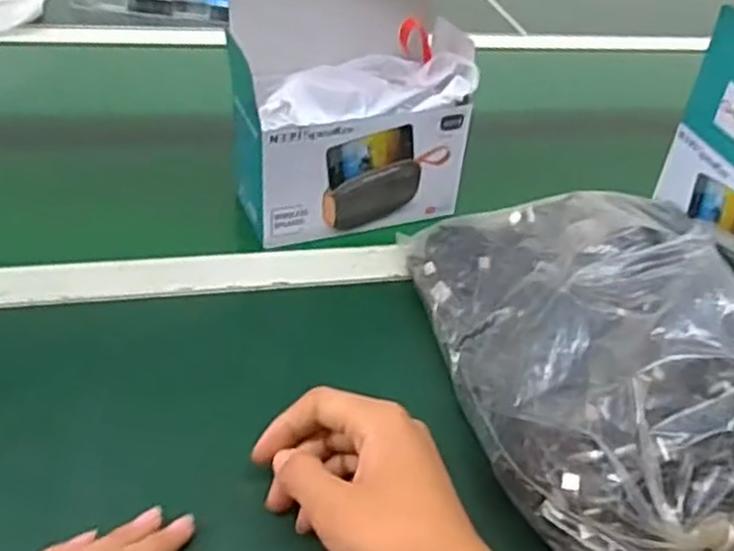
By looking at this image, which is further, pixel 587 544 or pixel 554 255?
pixel 554 255

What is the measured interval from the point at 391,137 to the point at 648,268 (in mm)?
235

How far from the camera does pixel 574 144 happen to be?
0.70 meters

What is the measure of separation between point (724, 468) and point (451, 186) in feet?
1.12

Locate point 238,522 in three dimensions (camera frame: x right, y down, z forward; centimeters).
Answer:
(-6.8, 13.3, 39.8)

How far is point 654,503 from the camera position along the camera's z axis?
32.5 centimetres

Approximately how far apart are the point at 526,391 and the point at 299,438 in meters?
0.12

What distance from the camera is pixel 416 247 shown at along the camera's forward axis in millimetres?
553

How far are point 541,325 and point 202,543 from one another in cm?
21.5

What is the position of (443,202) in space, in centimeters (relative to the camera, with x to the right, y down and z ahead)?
(6.6, -6.2, 61.9)

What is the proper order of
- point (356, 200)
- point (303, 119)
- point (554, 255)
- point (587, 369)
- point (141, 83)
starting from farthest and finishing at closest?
point (141, 83) > point (356, 200) > point (303, 119) > point (554, 255) > point (587, 369)

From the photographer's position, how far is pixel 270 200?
549 millimetres

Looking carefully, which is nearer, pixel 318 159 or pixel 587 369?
pixel 587 369

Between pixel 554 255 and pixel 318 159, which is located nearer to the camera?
pixel 554 255

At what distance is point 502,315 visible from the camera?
0.44 metres

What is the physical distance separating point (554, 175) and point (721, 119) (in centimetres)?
19.6

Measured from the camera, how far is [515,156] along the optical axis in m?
0.71

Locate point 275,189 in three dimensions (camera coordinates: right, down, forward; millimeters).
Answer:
(-66, -64, 545)

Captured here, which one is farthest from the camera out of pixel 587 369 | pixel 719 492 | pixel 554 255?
pixel 554 255

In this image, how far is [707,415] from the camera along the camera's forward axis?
1.077 ft

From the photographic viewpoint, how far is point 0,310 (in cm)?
49.6

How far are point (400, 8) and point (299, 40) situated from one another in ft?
0.29

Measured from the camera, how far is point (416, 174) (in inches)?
23.54
